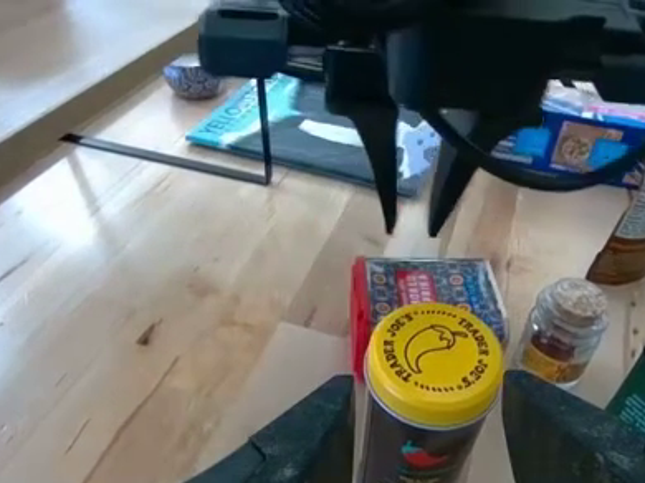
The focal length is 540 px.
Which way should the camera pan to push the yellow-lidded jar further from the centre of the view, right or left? Left.
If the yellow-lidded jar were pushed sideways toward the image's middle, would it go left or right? Left.
